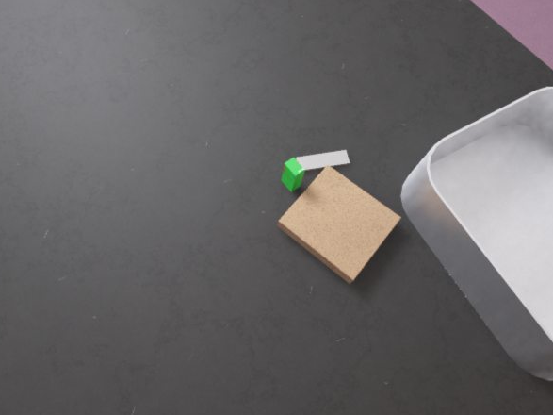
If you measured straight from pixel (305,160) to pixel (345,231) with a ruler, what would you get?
12.0 centimetres

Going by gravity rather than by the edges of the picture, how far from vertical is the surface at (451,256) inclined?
0 degrees

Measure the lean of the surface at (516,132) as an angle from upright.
90 degrees

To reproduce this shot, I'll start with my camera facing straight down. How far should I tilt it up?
22 degrees

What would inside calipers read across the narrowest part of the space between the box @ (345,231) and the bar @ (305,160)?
0.5 centimetres

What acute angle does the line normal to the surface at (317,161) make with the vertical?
0 degrees

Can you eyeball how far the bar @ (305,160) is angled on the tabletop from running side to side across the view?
11 degrees

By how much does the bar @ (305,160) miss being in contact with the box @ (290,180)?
1.3 centimetres

